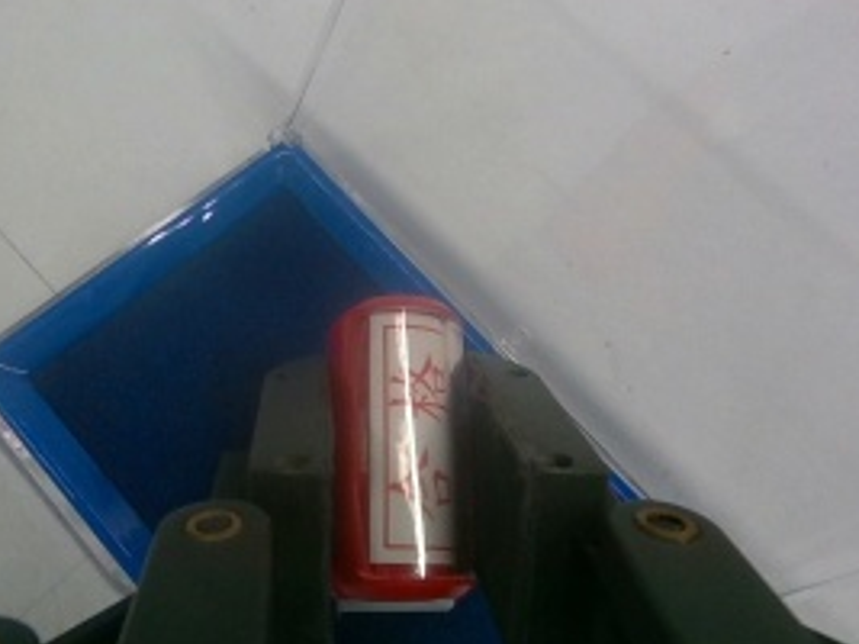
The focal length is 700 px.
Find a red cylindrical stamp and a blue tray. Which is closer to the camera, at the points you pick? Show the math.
Red cylindrical stamp: at (397, 336), depth ≈ 9.4 cm
Blue tray: at (120, 381), depth ≈ 13.6 cm
Compare the depths: 9.4 < 13.6
Closer: red cylindrical stamp
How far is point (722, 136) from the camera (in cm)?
18.5
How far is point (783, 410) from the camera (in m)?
0.164
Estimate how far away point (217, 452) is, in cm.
13.4
